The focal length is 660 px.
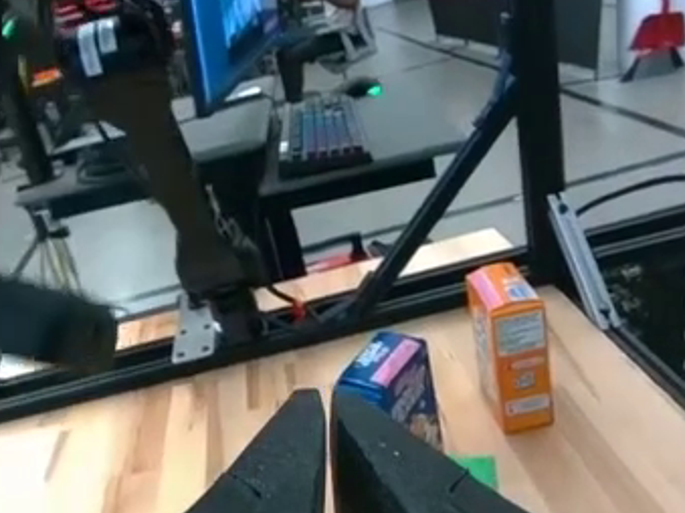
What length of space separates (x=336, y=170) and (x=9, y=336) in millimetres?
947

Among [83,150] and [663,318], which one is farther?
[83,150]

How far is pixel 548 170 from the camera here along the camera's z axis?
28.58 inches

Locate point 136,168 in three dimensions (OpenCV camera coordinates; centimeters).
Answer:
(-18.4, -7.8, 57.1)

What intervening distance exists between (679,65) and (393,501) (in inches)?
195.86

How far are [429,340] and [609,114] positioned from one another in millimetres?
3739

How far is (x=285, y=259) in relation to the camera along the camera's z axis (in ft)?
3.894

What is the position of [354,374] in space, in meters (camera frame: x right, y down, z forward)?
(0.007, 0.086, 0.474)

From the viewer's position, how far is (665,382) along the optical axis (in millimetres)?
590

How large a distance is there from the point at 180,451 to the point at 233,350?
0.500 ft

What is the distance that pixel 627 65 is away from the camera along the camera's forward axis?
14.498 feet

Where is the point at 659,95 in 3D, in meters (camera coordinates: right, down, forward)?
(1.842, -0.934, 4.147)

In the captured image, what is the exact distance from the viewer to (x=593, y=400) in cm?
58.7

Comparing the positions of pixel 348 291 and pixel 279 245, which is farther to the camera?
pixel 279 245

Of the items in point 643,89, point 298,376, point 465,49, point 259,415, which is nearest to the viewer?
point 259,415

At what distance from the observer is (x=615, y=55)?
4598mm

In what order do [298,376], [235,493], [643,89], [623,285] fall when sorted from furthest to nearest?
[643,89] → [623,285] → [298,376] → [235,493]

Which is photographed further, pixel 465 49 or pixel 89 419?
pixel 465 49

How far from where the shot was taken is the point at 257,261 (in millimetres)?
727

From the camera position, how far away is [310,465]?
0.244ft

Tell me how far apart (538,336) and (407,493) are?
0.485 metres

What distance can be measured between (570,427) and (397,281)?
0.303 meters

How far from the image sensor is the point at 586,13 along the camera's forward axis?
4793 mm
